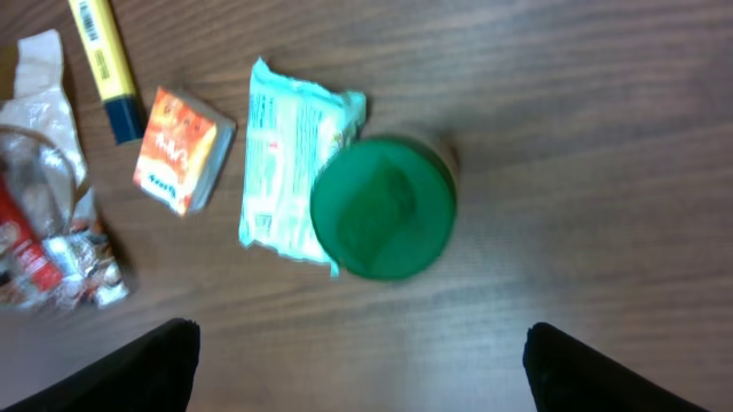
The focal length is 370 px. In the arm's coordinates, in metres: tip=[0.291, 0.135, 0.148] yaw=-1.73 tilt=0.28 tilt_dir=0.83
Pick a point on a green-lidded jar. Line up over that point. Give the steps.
Green-lidded jar: at (383, 196)
Spot straight below the gripper: (403, 238)
Offset right in the image ≈ -0.010 m
Offset up in the image ≈ 0.019 m
Image right, in the arm's axes = (cos(yaw), sin(yaw)) = (cos(-1.73), sin(-1.73)) = (-0.159, -0.987)
Image up, in the arm's axes = (-sin(yaw), cos(yaw)) = (0.987, -0.159)
Move = offset right × image right + offset up × image up = -0.010 × (-0.159, -0.987) + 0.019 × (0.987, -0.159) = (0.020, 0.007) m
Goal = tip + move = (0.291, 0.135) + (0.020, 0.007) = (0.311, 0.142) m
Distance to move = √(0.020² + 0.007²) = 0.021 m
Lined up to begin with (within 0.02 m)? 0.021 ≥ 0.02, so no
